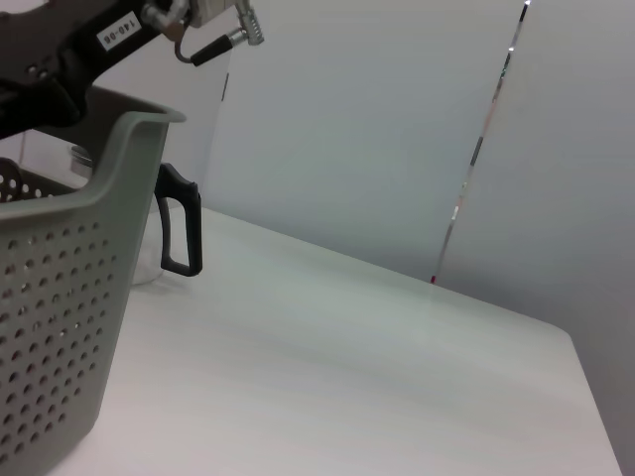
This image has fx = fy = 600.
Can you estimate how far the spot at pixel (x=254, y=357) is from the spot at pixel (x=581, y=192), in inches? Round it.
23 inches
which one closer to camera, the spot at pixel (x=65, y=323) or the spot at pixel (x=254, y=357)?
the spot at pixel (x=65, y=323)
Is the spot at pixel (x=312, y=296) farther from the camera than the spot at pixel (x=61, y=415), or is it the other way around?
the spot at pixel (x=312, y=296)
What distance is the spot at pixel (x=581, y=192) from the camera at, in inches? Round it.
34 inches
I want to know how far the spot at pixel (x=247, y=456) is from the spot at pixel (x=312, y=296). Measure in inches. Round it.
13 inches
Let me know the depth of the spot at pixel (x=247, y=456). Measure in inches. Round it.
15 inches
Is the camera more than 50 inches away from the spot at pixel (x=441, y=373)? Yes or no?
no
